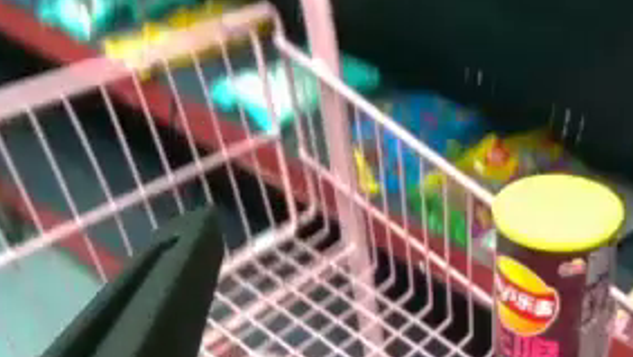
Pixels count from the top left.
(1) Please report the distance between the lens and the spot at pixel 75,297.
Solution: 1431 mm
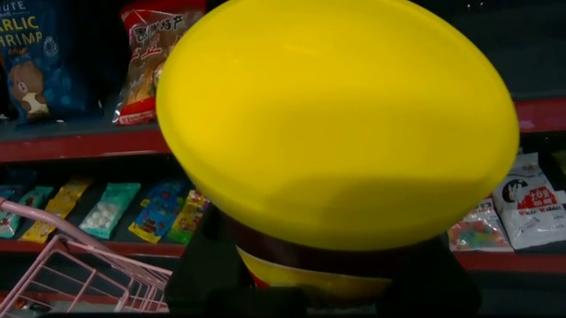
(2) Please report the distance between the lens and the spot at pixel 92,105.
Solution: 589 mm
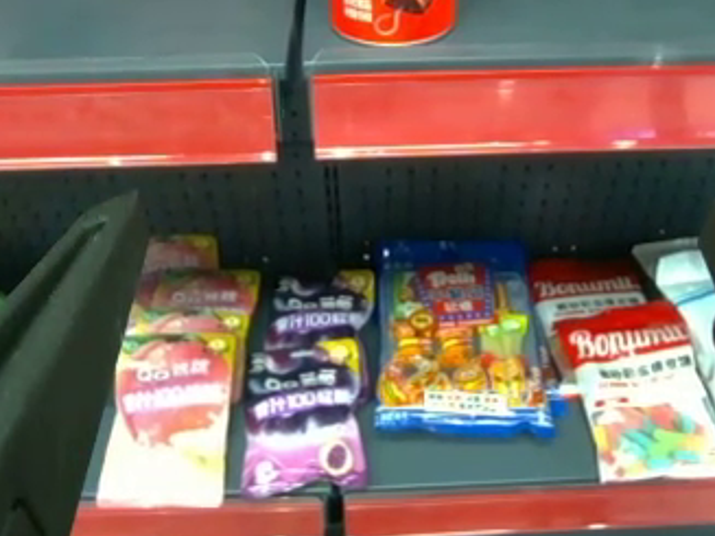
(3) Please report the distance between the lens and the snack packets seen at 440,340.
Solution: 689 mm
